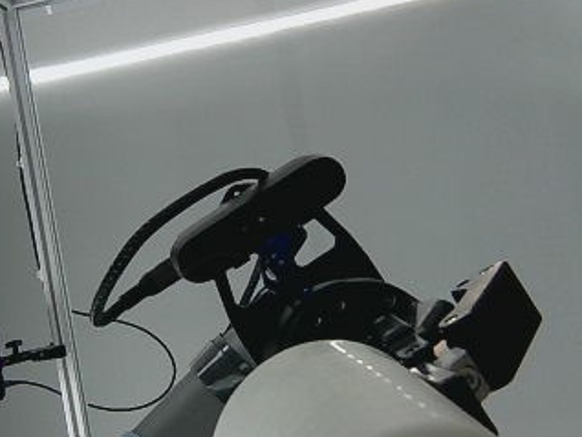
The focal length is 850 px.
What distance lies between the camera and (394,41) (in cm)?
254.1

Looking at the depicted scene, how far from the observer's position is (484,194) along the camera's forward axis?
8.235ft

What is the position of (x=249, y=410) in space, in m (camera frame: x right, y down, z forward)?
(-0.016, 0.073, 0.321)

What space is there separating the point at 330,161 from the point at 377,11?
7.263 ft

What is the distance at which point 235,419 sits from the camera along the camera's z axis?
32.6 cm

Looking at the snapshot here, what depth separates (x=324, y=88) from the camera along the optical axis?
2560 mm

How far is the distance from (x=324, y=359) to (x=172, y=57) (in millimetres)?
2375

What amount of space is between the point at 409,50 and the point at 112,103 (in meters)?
0.908

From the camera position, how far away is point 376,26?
8.356ft

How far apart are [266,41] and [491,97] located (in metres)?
0.676

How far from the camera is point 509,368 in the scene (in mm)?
336

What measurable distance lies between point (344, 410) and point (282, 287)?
0.172 m

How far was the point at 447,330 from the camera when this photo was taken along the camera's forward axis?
339mm

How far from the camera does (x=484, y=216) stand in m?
2.508

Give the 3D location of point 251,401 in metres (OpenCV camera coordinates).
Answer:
(-0.015, 0.071, 0.327)

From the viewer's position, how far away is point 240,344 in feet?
1.595

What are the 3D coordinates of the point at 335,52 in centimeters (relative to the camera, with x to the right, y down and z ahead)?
(13.0, -49.2, 255.8)
